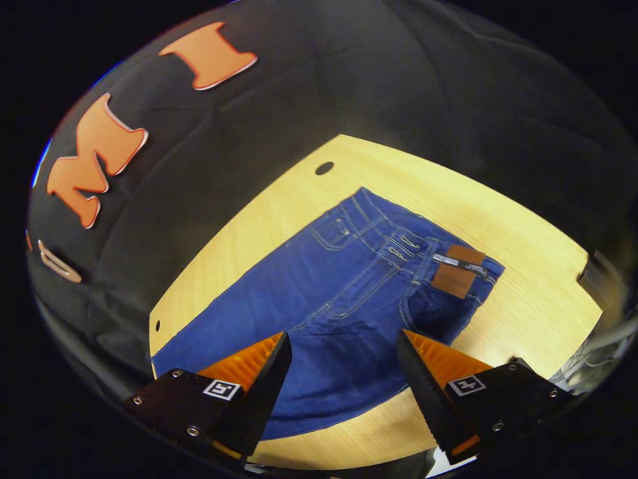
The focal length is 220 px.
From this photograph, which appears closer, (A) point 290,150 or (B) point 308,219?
(B) point 308,219

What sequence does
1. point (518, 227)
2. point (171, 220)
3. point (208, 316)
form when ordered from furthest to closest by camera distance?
point (171, 220), point (208, 316), point (518, 227)

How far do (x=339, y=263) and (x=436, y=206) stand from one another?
182 mm

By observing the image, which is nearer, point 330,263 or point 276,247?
point 330,263

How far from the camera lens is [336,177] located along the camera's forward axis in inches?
18.51

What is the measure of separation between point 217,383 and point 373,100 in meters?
0.734

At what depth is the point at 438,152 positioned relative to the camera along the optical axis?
593mm

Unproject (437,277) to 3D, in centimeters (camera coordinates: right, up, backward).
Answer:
(12.4, -4.5, -19.5)

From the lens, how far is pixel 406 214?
305mm

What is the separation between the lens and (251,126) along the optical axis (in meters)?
0.461

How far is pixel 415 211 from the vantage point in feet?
1.007

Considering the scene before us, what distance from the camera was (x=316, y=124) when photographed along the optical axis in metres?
0.551

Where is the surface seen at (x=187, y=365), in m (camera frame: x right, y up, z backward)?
(-0.328, -0.336, -0.351)

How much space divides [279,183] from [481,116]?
0.691m

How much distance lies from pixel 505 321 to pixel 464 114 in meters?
0.666

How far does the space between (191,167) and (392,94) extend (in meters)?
0.612

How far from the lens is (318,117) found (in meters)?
0.535

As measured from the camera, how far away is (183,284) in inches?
22.90

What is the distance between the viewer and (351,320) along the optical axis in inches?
9.26

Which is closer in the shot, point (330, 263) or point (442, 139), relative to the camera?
point (330, 263)

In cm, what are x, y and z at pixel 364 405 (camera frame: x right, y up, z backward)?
(4.4, -20.6, -16.0)

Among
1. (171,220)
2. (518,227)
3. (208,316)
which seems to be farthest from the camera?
(171,220)

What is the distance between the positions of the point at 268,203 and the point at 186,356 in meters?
0.507
